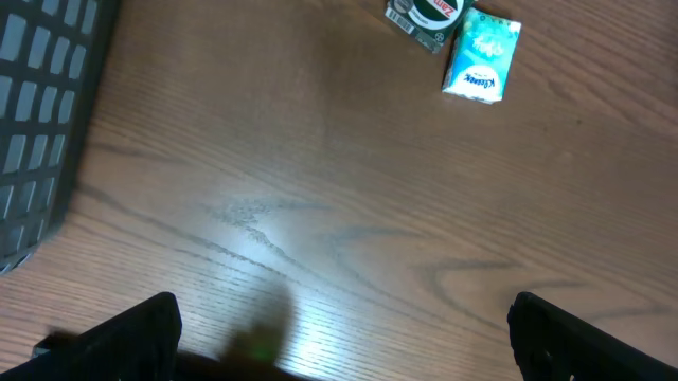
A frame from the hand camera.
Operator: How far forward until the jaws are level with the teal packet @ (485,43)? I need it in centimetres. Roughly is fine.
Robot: About 27 cm along the axis.
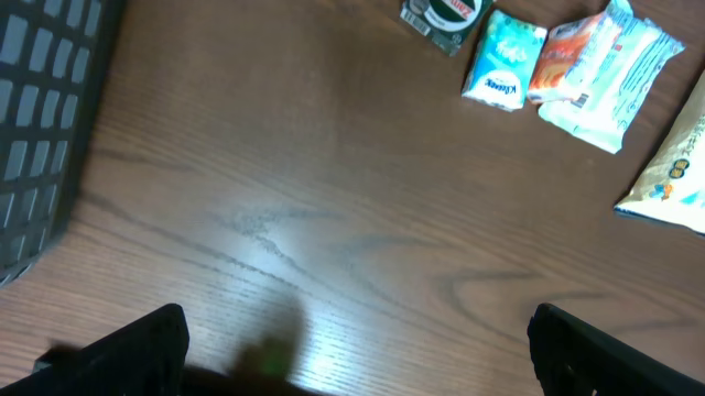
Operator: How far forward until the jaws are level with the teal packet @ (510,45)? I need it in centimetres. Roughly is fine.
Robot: About 27 cm along the axis.
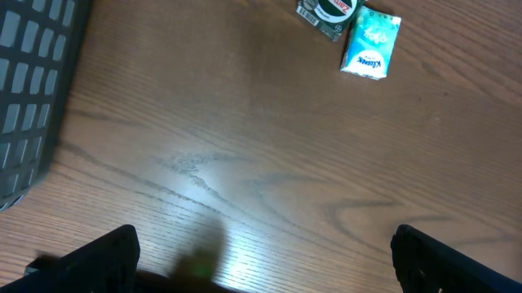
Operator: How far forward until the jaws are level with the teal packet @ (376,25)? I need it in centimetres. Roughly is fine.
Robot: About 27 cm along the axis.
